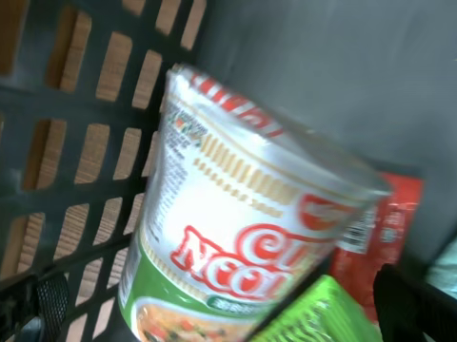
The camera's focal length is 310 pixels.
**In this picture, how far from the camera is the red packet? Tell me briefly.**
Around 15.9 cm.

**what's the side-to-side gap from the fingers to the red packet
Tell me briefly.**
7.7 cm to the right to line up with the red packet.

